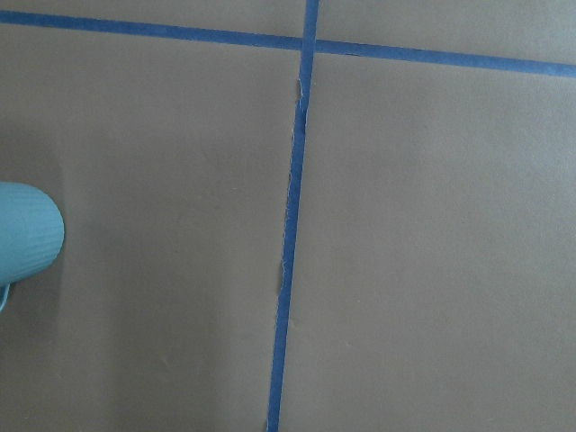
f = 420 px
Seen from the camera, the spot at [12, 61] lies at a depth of 33.5 cm.
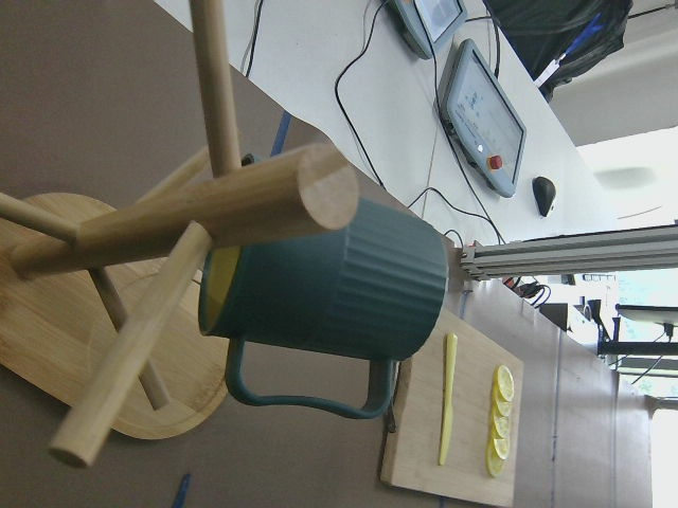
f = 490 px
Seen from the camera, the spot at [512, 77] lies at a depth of 120.5 cm.
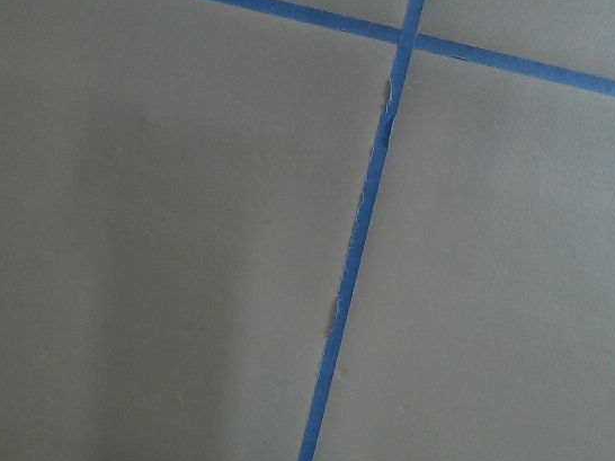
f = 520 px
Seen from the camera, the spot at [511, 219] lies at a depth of 34.9 cm.
